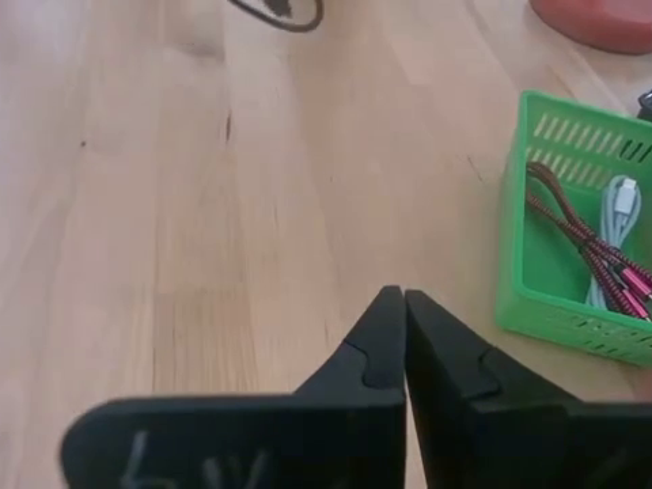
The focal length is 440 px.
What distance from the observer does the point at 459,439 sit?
0.064 meters

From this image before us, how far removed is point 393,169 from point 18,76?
0.266m

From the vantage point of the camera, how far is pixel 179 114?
31.2 cm

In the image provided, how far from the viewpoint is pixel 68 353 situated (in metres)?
0.211

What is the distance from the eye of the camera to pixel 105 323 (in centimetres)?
22.1

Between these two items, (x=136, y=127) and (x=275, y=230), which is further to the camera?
(x=136, y=127)

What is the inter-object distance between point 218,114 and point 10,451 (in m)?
0.220

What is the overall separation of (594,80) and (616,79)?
25 mm

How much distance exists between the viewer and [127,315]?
0.224m

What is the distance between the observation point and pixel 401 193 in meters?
0.282

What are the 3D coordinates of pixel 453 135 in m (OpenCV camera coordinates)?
(0.095, -0.081, 0.320)

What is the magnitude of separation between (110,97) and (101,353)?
0.190 m

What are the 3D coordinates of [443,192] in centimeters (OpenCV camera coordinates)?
(7.8, -3.5, 28.5)

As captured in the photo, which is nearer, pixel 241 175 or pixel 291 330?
pixel 291 330

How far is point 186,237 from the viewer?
253 millimetres

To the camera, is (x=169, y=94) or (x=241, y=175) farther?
(x=169, y=94)

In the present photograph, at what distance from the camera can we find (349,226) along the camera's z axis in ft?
0.867
